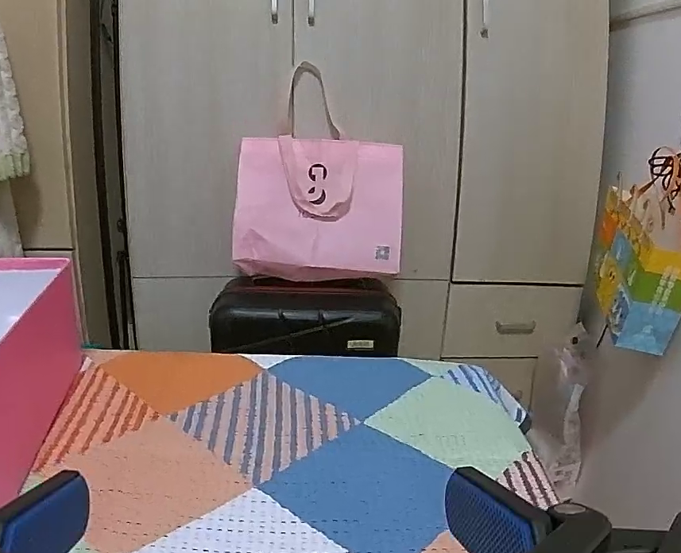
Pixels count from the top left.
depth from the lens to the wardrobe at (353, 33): 112.2 centimeters
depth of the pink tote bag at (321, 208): 110.3 centimeters
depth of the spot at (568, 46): 116.0 centimeters
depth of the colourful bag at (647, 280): 87.8 centimeters
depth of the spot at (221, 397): 49.9 centimeters
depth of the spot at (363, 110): 117.0 centimeters
